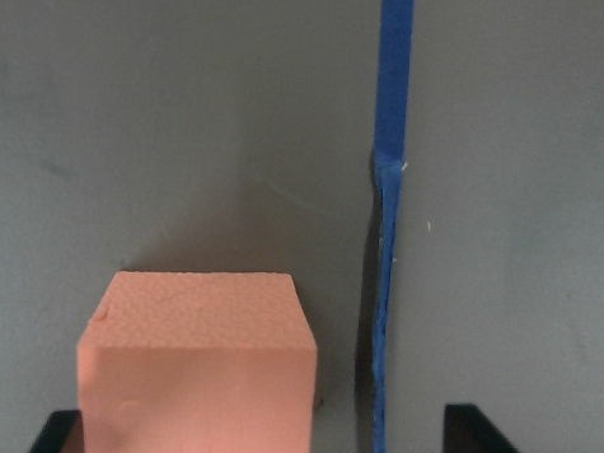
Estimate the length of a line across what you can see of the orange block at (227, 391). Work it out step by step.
Actual size ≈ 5.6 cm
Edges: (79, 391), (313, 391)
Size in pixels = 313 - 79 = 234 px
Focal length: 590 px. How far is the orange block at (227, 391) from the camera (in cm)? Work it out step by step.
Distance = focal length × actual size / size in pixels = 590 × 5.6 / 234 = 14.1 cm
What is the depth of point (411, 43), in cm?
18.4
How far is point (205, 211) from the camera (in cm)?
19.5
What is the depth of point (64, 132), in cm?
19.0
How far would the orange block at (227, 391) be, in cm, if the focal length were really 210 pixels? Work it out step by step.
Distance = focal length × actual size / size in pixels = 210 × 5.6 / 234 = 5.0 cm
